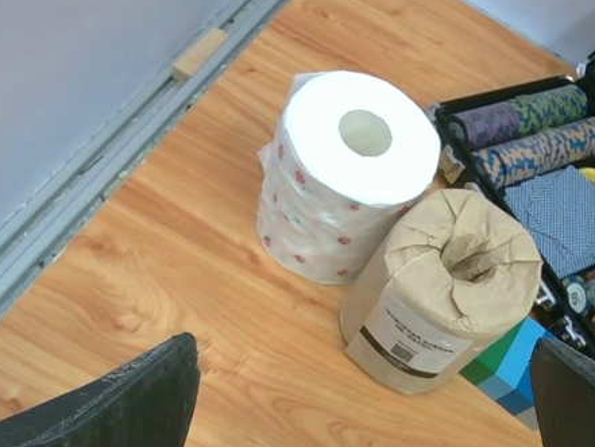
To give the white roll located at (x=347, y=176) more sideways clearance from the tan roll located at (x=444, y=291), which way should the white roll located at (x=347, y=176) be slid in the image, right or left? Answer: Left
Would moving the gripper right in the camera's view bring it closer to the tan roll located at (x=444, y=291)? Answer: Yes
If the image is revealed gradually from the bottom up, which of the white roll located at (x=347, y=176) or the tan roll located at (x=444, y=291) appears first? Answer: The tan roll
